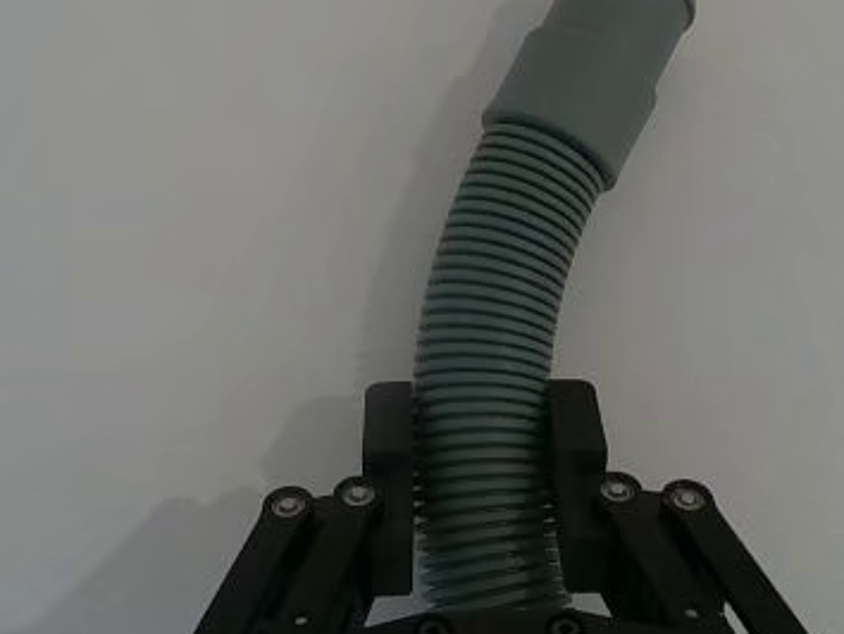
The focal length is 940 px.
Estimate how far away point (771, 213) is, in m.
0.163
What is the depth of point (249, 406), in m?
0.153
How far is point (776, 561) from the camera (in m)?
0.155
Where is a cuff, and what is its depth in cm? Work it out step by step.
Pixel: (604, 41)
Endpoints: (541, 23), (657, 85)
Apparent span = sqrt((657 - 541)**2 + (85 - 23)**2) = 132 px
True span ~ 2.3 cm
Depth = focal length * true span / apparent span = 940 * 2.3 / 132 = 16.4 cm
